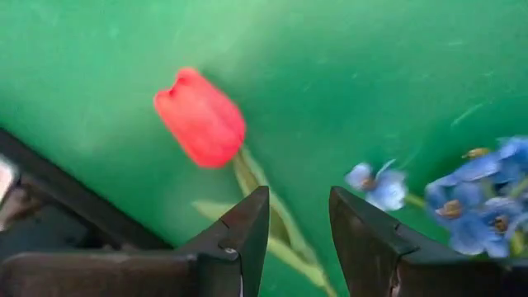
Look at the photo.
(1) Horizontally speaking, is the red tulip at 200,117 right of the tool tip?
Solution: no
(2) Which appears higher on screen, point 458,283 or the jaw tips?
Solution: the jaw tips
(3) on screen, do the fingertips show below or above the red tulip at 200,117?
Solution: below
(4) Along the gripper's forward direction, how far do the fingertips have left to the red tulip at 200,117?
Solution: approximately 1.4 in
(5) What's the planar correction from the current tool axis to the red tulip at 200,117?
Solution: 1.7 in left, then 1.0 in up
